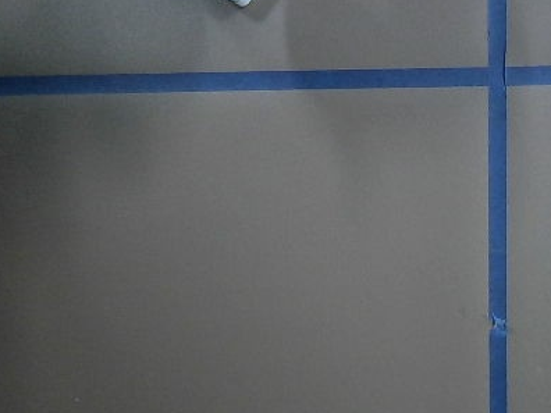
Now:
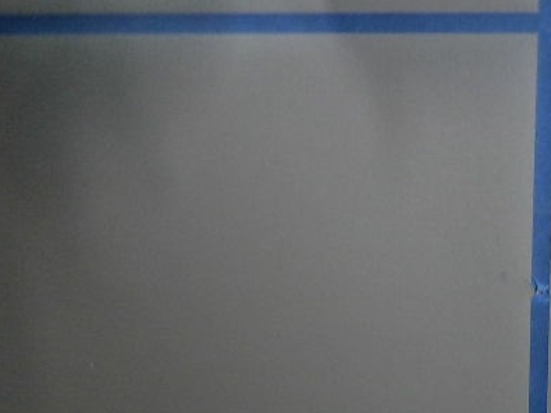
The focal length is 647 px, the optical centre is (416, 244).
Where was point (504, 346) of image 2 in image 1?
[465, 378]
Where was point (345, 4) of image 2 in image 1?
[308, 63]
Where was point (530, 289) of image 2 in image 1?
[488, 323]
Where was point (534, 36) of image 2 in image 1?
[485, 89]
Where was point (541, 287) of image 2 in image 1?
[499, 321]
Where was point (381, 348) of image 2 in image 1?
[350, 381]
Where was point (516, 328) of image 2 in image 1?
[476, 361]
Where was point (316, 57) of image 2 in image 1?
[282, 112]
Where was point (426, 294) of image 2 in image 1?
[390, 330]
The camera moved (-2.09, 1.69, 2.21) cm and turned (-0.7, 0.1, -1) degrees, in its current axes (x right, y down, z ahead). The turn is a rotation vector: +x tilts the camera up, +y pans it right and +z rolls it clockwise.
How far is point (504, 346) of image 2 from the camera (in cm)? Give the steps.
Match in image 1: (465, 378)
Lens distortion: small
With the camera's turn undone = (465, 378) rotated by (0.7, -0.1, 1) degrees = (461, 371)
Parallax in x = 461 - 504 = -43 px
Pixels from centre = 461 - 416 = 45 px
Depth = (focal length · move right - pixels from centre · move ahead) / parallax = (647 · (-2.09) - 45 · 2.21) / (-43) = (-1352.23 - 99.45) / (-43) = -1451.68 / (-43) = 33.8 cm
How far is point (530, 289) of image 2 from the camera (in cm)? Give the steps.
Match in image 1: (488, 323)
Lens distortion: small
With the camera's turn undone = (488, 323) rotated by (0.7, -0.1, 1) degrees = (485, 316)
Parallax in x = 485 - 530 = -45 px
Pixels from centre = 485 - 416 = 69 px
Depth = (focal length · move right - pixels from centre · move ahead) / parallax = (647 · (-2.09) - 69 · 2.21) / (-45) = (-1352.23 - 152.49) / (-45) = -1504.72 / (-45) = 33.4 cm
